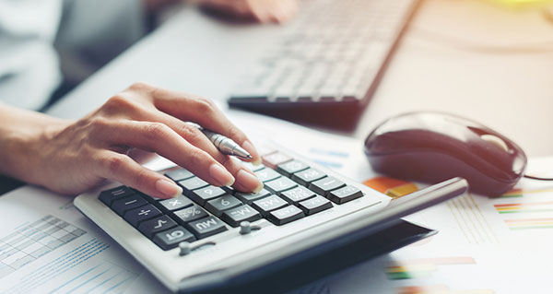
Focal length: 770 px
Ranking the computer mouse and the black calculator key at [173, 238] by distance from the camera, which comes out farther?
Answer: The computer mouse
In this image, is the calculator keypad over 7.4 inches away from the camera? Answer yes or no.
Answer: Yes
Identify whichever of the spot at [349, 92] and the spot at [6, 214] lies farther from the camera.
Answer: The spot at [349, 92]
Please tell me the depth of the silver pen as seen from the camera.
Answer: 17.1 inches
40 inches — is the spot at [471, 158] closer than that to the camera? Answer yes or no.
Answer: Yes
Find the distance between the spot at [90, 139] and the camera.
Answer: 17.3 inches
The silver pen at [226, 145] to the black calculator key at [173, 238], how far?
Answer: 3.1 inches
